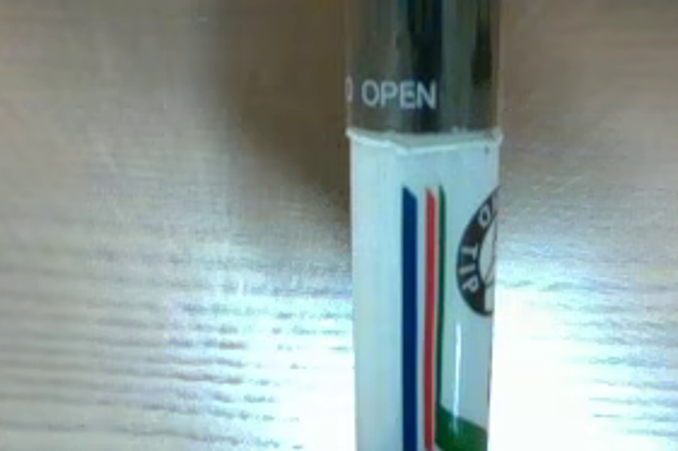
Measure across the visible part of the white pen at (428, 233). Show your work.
Physical size ≈ 1.4 cm
Edge pixels: (353, 233), (495, 233)
Size in the image = 495 − 353 = 142 px
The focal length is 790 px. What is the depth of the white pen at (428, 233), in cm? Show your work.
Distance from the camera = focal length × physical size ÷ size in the image = 790 × 1.4 ÷ 142 = 7.8 cm
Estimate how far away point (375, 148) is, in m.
0.08
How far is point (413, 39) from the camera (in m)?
0.07
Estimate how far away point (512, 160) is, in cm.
12.5
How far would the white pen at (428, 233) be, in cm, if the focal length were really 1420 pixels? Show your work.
Distance from the camera = focal length × physical size ÷ size in the image = 1420 × 1.4 ÷ 142 = 14.0 cm
